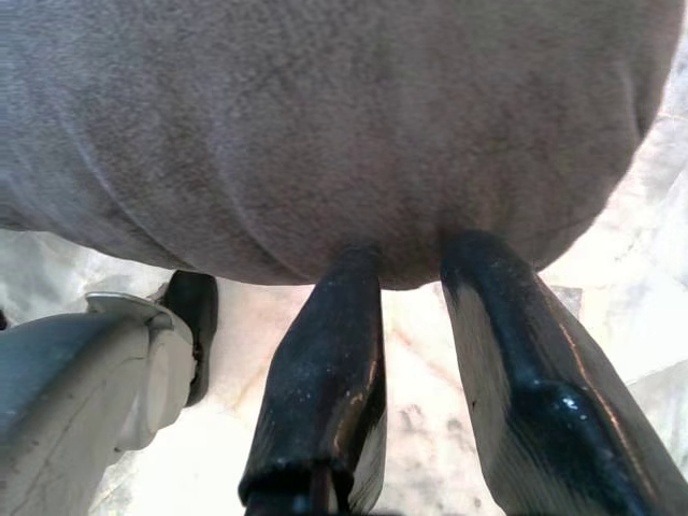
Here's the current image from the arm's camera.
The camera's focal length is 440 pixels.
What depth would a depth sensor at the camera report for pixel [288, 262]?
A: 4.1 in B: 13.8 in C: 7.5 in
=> A
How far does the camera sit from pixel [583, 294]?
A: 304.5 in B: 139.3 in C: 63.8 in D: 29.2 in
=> D
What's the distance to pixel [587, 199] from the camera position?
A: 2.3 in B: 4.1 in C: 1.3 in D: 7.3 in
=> B
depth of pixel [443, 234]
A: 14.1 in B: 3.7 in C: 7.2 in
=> B
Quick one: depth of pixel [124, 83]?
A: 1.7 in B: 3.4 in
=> B
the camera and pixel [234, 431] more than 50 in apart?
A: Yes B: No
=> B
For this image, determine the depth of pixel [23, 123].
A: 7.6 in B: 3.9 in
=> B
